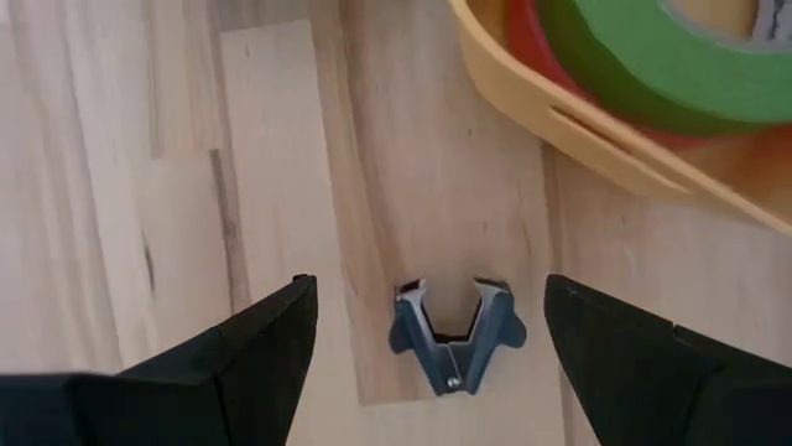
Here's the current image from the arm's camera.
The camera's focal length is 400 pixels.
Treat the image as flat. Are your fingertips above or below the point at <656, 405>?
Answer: Above
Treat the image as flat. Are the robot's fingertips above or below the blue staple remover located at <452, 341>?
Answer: Above
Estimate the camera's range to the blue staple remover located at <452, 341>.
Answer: Approximately 16.7 centimetres
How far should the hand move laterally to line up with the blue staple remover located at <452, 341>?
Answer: Right by 1.2 centimetres
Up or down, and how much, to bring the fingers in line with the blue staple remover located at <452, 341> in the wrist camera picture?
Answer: Down by 4.6 centimetres
